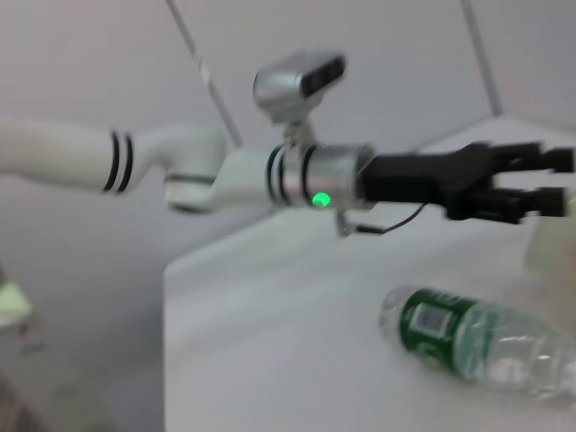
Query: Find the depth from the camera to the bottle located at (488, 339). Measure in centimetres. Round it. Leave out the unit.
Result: 41
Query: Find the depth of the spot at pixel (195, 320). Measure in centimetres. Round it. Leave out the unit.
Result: 71
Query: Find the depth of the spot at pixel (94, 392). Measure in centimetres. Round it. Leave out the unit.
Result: 98
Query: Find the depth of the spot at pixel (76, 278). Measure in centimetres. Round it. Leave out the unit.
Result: 89
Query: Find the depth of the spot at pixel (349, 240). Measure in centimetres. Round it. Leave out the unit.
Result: 74
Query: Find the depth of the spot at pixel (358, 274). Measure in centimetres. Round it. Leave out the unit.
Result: 66
